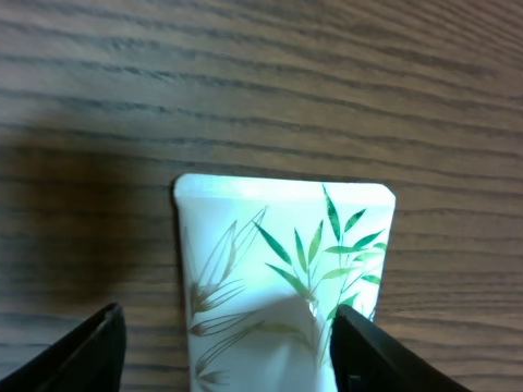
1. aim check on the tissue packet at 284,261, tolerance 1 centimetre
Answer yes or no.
No
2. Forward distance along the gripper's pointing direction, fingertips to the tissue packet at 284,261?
Approx. 3.6 centimetres
